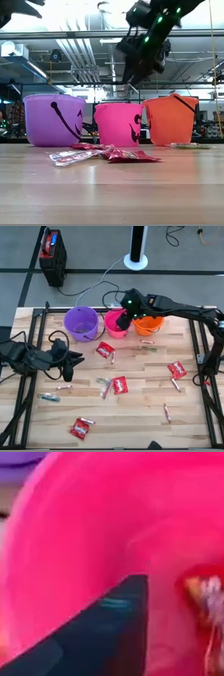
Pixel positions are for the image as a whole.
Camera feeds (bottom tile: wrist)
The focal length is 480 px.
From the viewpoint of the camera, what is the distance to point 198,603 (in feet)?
0.87

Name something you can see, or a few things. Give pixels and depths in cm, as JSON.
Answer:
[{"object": "pink bucket", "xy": [185, 464], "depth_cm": 23.6}]

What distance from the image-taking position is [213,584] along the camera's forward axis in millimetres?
263

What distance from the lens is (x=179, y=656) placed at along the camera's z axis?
272 millimetres

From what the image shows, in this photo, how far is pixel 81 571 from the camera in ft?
0.82

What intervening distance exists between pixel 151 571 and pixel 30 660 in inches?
8.49

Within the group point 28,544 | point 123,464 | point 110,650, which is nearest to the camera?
point 110,650

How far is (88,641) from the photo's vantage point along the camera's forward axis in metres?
0.08

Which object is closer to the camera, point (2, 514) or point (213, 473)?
point (213, 473)

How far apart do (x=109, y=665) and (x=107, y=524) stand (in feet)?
0.62

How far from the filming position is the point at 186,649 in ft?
0.89

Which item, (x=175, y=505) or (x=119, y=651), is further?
(x=175, y=505)

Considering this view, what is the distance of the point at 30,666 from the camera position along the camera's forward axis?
6.9 cm

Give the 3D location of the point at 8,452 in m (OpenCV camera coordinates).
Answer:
(-0.053, -0.058, 0.256)

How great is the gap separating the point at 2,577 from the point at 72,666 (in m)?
0.12

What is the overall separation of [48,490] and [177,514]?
0.09 meters

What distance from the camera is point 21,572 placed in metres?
0.20

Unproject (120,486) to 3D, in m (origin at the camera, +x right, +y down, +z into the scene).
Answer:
(0.005, -0.039, 0.241)
